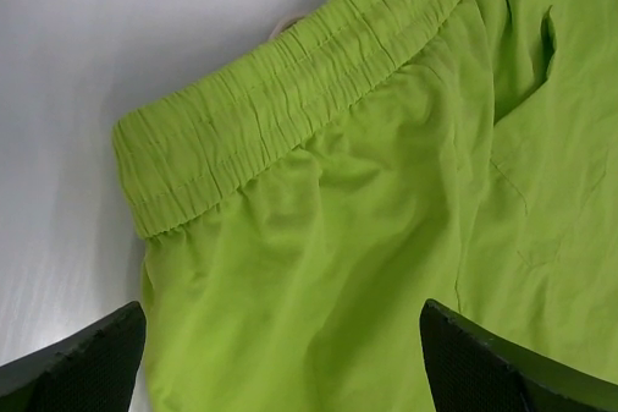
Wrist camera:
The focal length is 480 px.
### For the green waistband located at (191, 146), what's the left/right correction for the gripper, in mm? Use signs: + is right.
-35

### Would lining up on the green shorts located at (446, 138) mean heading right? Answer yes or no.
Yes

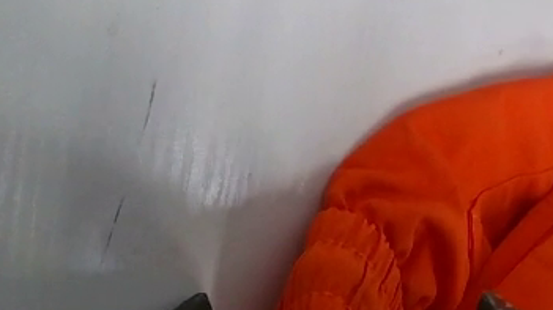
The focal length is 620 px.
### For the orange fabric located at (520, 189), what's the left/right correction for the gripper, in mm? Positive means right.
78

